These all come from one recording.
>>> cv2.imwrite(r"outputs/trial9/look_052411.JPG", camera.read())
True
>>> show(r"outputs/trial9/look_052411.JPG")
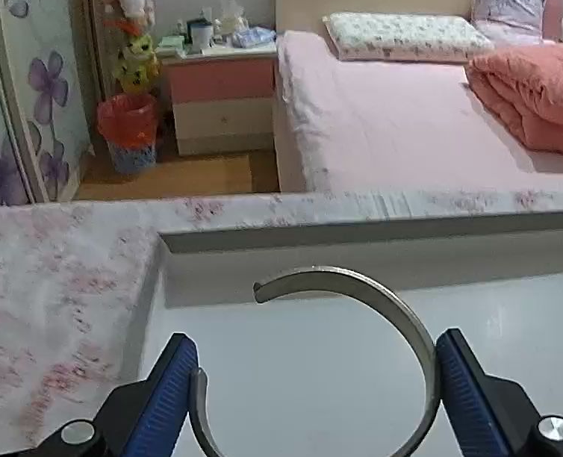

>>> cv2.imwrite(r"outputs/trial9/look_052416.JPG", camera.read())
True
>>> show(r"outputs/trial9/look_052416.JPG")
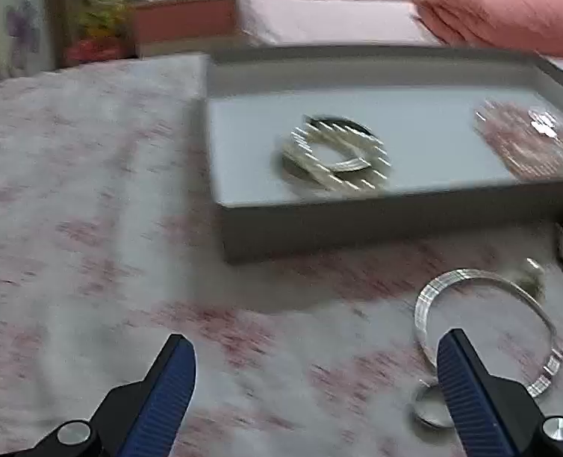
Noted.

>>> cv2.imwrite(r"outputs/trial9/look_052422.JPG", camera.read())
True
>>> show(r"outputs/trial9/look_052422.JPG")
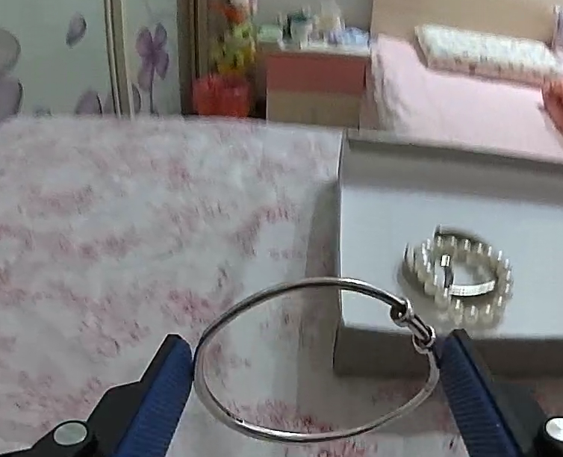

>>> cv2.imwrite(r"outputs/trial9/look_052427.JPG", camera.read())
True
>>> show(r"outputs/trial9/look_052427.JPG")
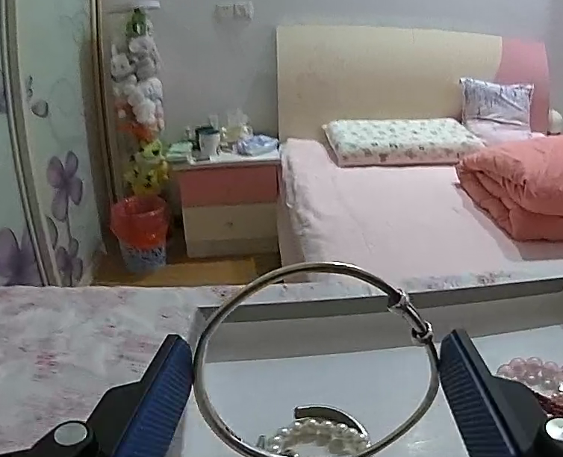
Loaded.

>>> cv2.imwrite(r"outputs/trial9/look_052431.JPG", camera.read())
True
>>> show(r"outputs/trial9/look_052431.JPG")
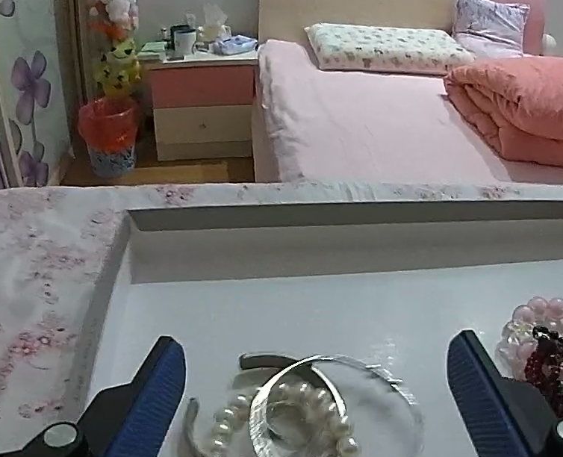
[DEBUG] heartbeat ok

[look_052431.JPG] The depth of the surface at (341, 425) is 0.17 m.
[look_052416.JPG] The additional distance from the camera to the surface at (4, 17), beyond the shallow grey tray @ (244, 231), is 1.11 m.
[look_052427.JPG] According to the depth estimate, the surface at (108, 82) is 2.05 m from the camera.
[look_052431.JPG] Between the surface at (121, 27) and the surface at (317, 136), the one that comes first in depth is the surface at (317, 136).
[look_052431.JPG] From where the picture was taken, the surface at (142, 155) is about 2.03 m away.
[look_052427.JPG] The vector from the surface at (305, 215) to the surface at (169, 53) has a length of 1.24 m.
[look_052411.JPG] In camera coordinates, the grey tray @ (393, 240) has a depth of 0.27 m.
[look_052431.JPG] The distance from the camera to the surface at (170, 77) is 1.81 m.
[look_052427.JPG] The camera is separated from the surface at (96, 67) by 2.03 m.
